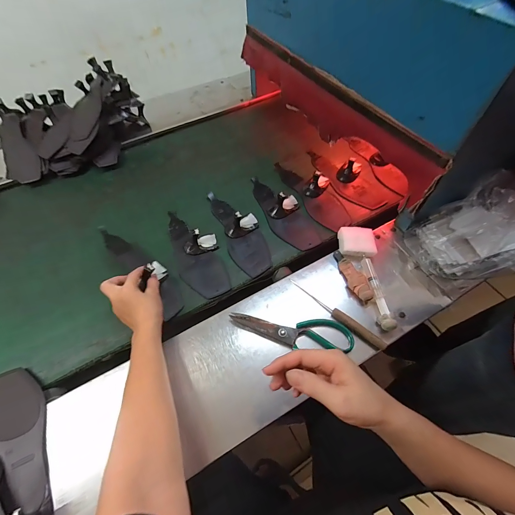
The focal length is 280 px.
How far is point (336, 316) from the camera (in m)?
0.487
